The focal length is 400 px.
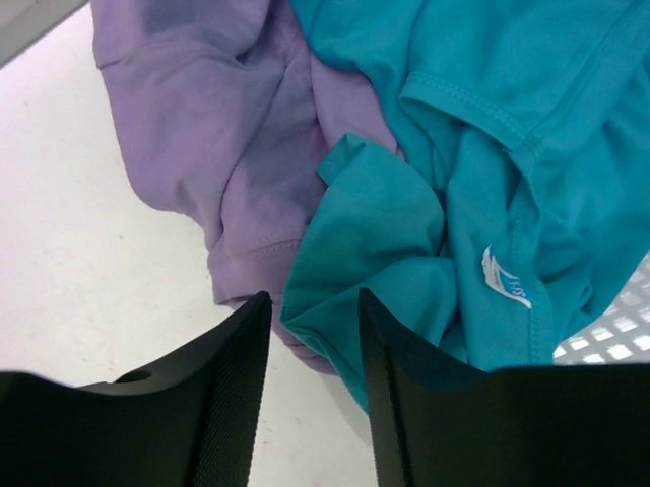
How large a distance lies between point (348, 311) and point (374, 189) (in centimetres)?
5.7

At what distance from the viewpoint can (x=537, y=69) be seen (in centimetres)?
18.8

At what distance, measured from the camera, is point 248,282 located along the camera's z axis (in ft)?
0.576

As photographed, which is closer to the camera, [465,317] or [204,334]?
[204,334]

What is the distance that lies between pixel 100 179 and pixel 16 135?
0.082 metres

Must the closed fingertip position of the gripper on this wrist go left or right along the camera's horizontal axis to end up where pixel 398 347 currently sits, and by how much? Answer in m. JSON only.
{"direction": "right", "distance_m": 0.021}

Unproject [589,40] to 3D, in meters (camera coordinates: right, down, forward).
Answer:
(0.123, -0.097, 0.185)

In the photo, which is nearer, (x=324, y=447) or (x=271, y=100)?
(x=271, y=100)

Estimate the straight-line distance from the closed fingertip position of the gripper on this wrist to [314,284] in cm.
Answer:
1.9

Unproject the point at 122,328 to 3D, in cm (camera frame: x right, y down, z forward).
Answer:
(-16.5, 6.5, 32.0)

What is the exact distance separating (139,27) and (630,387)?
196 mm

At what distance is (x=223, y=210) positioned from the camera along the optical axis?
171 millimetres

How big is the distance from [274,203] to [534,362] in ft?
0.429

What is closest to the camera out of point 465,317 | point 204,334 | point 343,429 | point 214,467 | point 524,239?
point 214,467

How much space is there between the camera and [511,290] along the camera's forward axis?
7.01 inches

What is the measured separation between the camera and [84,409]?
1.64 inches

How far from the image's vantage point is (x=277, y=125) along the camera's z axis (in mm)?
188

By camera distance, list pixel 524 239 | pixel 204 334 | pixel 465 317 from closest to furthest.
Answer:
pixel 204 334, pixel 465 317, pixel 524 239

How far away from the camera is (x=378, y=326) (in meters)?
0.106

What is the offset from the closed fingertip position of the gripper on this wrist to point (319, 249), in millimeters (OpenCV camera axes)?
(2, -18, 18)

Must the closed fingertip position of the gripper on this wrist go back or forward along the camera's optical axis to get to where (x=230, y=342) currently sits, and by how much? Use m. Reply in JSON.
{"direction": "back", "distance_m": 0.054}

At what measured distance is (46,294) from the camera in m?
0.330

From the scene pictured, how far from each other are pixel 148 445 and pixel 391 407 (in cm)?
3.8

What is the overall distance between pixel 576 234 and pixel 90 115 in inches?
13.08

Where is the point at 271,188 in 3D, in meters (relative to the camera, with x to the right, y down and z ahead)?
(-0.024, -0.025, 0.172)

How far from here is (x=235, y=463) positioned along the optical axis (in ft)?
0.294

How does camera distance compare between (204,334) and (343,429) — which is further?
(343,429)
